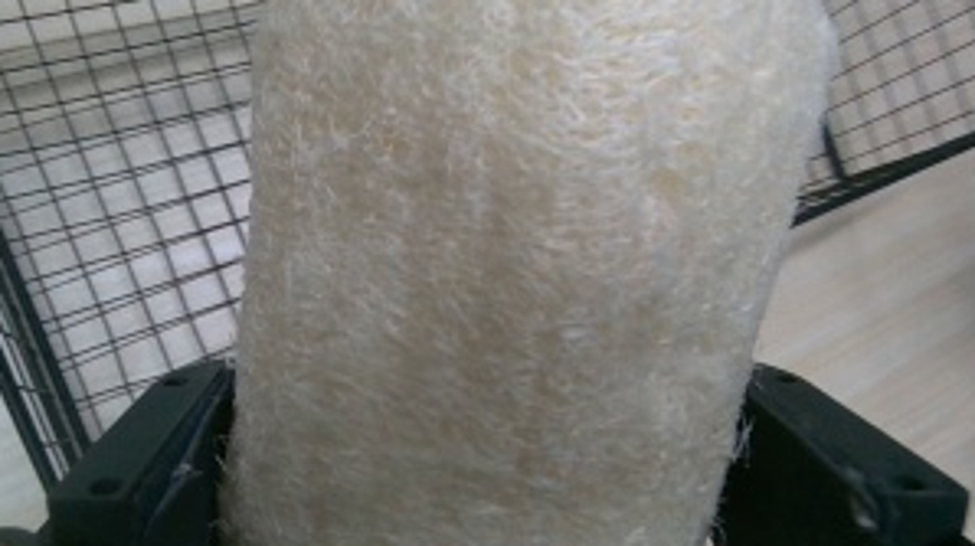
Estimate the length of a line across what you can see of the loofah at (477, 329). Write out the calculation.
Actual size ≈ 5.2 cm
Edges: (243, 313), (749, 349)
Size in the image = √((749 - 243)² + (349 - 313)²) = 507 px
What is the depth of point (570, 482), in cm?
6.9
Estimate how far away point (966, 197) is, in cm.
38.5
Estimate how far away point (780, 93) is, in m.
0.06
